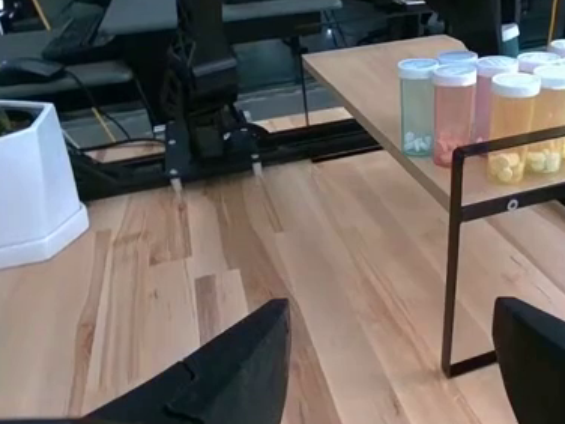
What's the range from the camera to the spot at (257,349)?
3.1 in
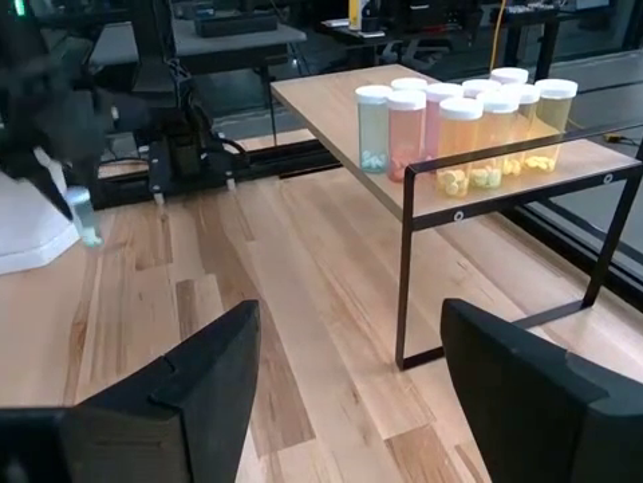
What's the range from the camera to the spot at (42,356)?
15.4 in
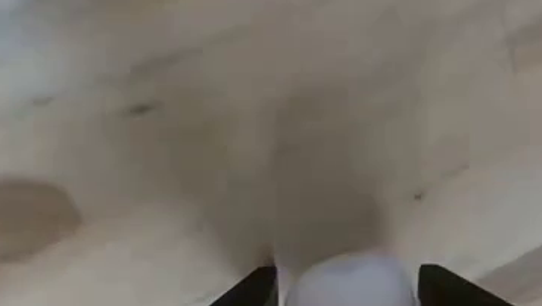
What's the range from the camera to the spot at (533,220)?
4.7 in
